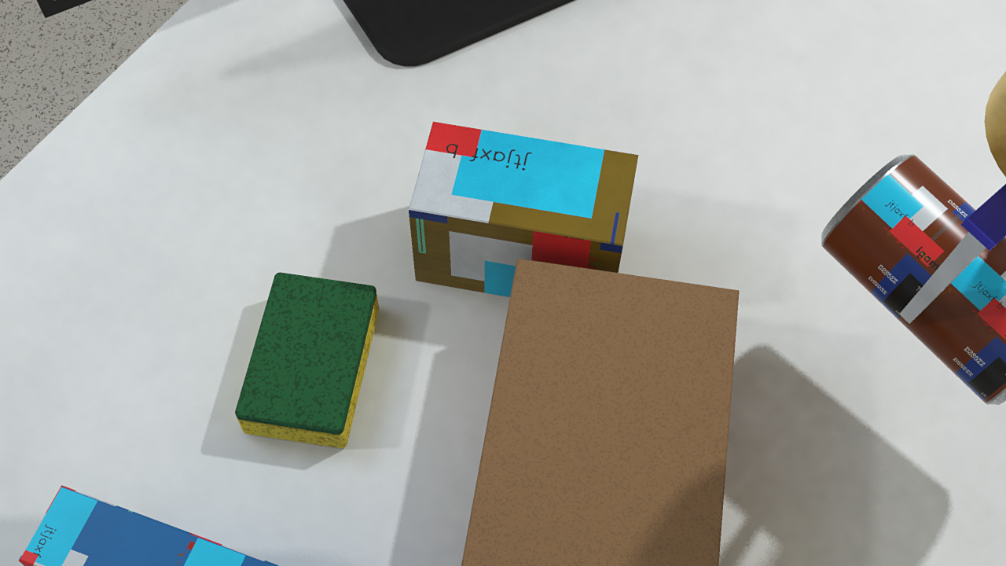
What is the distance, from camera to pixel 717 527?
60.9 cm

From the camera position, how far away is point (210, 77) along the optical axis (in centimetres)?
83.5

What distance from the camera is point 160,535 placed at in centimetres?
57.1

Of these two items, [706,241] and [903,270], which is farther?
[706,241]

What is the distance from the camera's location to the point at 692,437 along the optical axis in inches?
24.93

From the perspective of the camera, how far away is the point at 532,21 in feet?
2.832

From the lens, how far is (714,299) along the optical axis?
67.4 cm

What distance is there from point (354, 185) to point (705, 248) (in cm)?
22.8

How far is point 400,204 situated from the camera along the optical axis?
78.5 cm

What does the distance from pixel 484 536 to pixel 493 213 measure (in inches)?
7.19

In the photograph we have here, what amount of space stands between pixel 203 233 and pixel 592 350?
27.2 cm

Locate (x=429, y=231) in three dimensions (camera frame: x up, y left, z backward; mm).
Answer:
(30, 42, -703)

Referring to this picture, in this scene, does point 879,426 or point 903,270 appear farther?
point 879,426

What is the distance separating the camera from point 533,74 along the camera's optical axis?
0.839 metres

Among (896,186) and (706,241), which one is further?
(706,241)

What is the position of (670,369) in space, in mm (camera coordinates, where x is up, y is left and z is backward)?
(-46, -89, -653)

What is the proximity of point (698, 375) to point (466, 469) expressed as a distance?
0.144 meters
